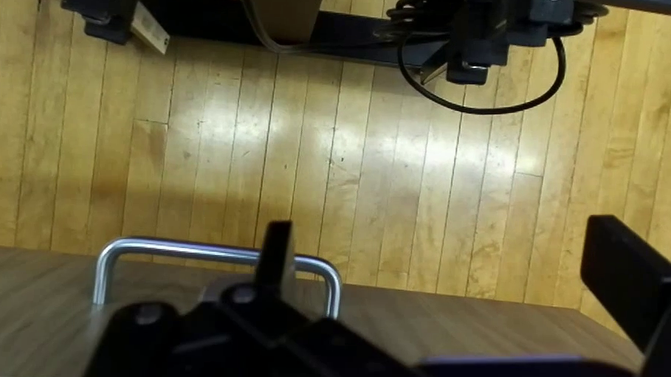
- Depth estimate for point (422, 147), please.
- 102 cm
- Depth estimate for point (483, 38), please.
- 26 cm
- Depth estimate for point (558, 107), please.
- 104 cm
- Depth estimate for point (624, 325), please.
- 14 cm
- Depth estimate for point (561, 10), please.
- 20 cm
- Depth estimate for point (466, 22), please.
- 26 cm
